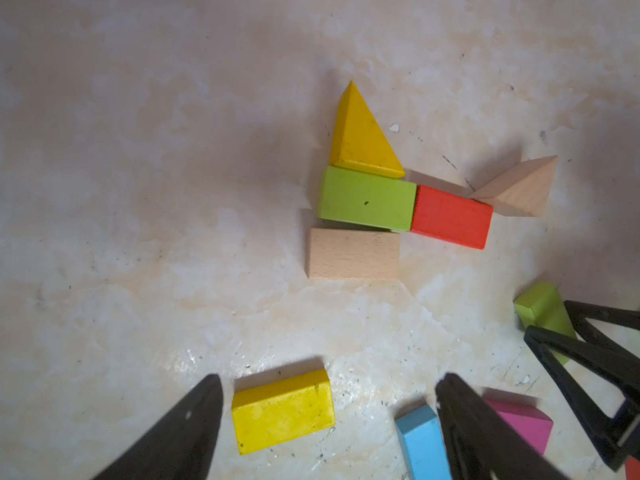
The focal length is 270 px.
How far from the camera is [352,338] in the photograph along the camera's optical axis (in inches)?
7.36

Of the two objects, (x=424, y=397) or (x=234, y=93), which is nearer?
(x=234, y=93)

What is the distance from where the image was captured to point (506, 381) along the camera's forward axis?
0.707ft

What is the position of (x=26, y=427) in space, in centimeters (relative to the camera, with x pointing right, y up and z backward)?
(-16.1, -9.6, -15.4)

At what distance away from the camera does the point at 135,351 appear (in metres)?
0.162

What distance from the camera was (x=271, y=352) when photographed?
0.581 feet

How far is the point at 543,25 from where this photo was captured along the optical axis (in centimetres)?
19.5

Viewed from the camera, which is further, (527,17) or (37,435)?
(527,17)

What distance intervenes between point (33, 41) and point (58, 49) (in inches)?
0.42

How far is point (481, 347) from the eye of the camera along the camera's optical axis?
0.208m

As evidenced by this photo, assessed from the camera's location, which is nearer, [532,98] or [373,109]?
[373,109]

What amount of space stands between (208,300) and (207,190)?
0.062m

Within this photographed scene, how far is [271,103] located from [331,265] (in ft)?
0.326

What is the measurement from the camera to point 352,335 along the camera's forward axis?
18.7 centimetres

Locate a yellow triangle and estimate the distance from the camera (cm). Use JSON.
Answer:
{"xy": [359, 137], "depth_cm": 14.7}

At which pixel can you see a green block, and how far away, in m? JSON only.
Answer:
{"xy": [365, 198], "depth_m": 0.165}

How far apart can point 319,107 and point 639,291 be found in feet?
1.060

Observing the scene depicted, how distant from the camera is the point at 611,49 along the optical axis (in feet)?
0.685

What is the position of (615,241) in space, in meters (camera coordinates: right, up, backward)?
(0.258, -0.001, -0.226)
